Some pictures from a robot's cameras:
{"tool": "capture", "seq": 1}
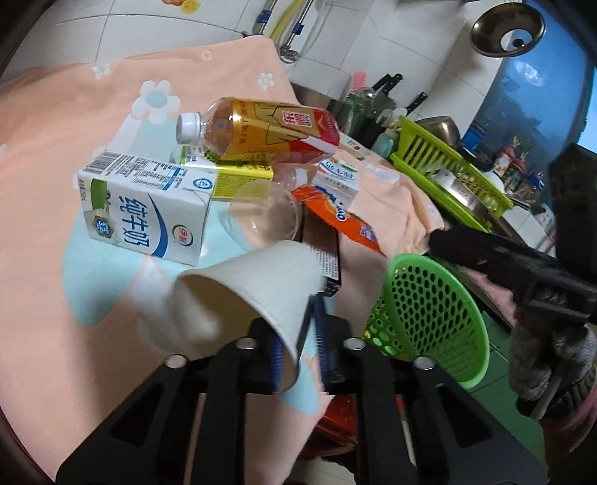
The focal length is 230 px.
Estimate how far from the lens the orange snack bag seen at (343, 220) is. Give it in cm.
Somewhere near 18.7 cm.

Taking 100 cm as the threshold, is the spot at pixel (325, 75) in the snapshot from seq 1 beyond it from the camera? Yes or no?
No

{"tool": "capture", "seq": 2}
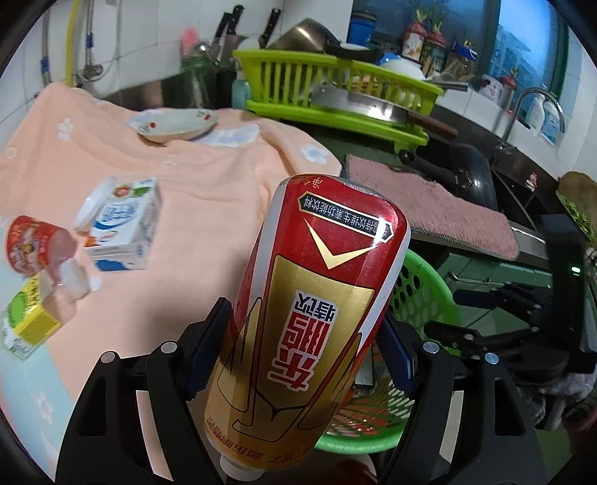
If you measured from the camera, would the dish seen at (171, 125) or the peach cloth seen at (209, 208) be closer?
It looks like the peach cloth is nearer.

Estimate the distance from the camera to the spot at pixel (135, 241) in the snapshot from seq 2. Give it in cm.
Somewhere near 17.1 cm.

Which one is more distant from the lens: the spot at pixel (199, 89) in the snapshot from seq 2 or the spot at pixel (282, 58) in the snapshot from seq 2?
The spot at pixel (199, 89) in the snapshot from seq 2 is the farther one.

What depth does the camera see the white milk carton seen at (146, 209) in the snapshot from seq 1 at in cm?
I'd estimate 12.6 cm.

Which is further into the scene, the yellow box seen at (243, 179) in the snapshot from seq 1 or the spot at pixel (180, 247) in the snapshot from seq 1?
My answer is the yellow box seen at (243, 179) in the snapshot from seq 1.

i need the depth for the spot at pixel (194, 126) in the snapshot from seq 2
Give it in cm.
Close to 42.3 cm.

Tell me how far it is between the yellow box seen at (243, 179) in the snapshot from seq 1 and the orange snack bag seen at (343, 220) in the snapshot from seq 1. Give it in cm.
Somewhere around 11.2 cm.

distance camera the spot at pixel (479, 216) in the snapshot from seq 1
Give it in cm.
Around 49.9 cm.

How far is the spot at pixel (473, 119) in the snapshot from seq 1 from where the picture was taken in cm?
Approximately 61.0 cm.

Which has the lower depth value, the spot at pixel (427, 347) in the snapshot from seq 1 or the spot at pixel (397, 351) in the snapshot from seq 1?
The spot at pixel (397, 351) in the snapshot from seq 1 sits closer.

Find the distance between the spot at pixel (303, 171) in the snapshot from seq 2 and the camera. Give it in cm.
About 30.2 cm from the camera.

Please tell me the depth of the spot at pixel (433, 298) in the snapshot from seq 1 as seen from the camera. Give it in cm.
Depth: 42.7 cm.

